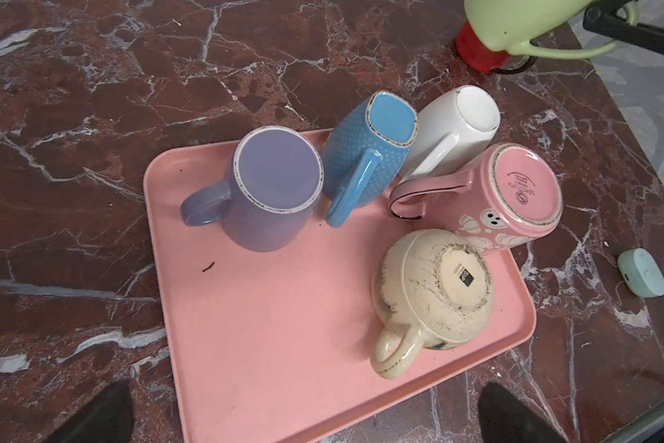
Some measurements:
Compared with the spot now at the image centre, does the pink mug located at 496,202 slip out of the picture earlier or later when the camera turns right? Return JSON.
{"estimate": "later"}
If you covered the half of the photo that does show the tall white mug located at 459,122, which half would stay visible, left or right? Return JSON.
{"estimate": "left"}
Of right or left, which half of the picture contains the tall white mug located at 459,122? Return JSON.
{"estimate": "right"}
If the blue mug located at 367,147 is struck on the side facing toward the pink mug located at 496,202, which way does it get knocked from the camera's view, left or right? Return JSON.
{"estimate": "left"}
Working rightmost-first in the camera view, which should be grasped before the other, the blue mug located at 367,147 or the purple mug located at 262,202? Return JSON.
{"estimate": "the blue mug"}
